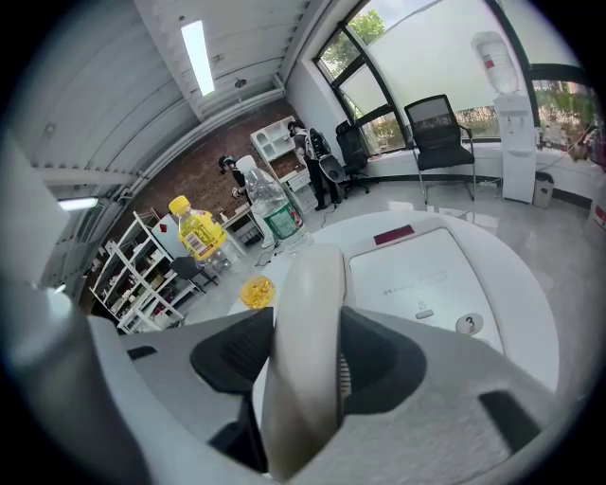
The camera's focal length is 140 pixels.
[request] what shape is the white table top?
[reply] it's round.
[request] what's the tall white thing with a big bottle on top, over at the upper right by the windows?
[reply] a water dispenser
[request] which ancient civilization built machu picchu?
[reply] the inca built machu picchu.
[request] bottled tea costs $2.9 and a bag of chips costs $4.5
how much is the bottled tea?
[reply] $2.9
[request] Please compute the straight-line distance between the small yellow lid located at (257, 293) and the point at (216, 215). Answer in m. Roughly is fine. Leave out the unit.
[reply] 3.3
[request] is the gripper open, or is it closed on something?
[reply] it's closed around a pale, long object.
